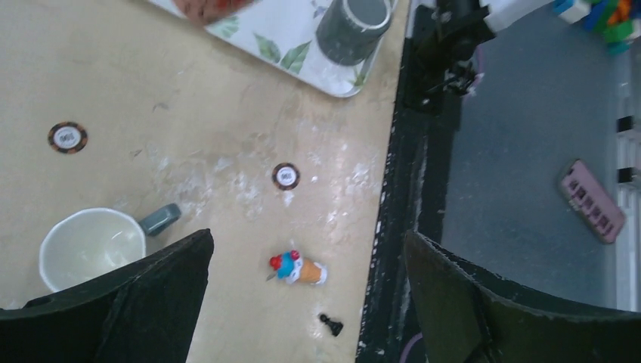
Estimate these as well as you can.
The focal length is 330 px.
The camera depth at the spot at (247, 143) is 45.4 centimeters.
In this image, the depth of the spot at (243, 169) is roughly 44.7 centimeters.
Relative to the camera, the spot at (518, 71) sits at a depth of 62.0 centimeters.
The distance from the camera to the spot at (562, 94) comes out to 64.4 centimeters.
